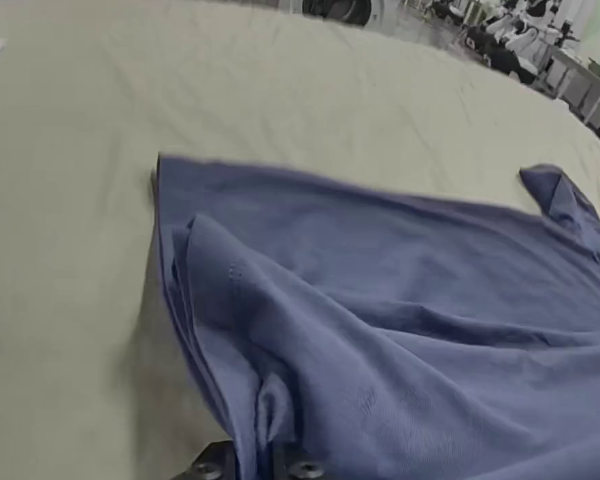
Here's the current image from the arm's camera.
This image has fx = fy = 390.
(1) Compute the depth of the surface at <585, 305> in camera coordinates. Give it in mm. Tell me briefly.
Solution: The surface at <585, 305> sits 264 millimeters from the camera.
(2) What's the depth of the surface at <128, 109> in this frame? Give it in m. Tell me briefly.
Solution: The range from the camera to the surface at <128, 109> is 0.36 meters.
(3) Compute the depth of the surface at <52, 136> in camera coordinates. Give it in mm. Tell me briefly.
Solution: The surface at <52, 136> appears at a camera distance of 302 millimeters.
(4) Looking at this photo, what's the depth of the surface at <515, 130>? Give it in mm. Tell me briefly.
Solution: In camera coordinates, the surface at <515, 130> has a depth of 689 millimeters.
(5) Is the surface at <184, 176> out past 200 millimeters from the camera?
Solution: yes
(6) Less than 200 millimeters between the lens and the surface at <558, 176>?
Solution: no
